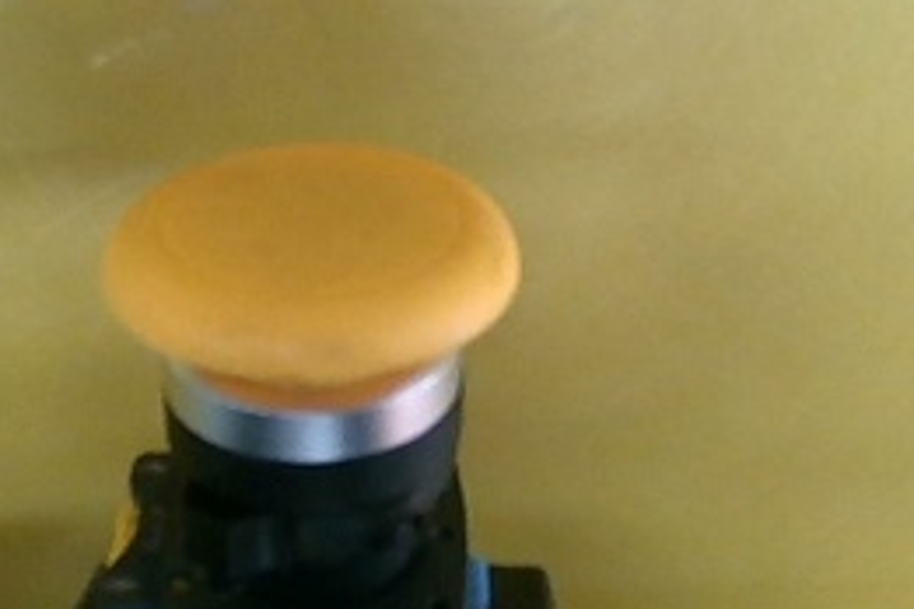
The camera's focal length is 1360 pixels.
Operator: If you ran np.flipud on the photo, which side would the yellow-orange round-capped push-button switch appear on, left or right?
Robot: left
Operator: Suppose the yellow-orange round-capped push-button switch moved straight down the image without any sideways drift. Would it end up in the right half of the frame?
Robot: no
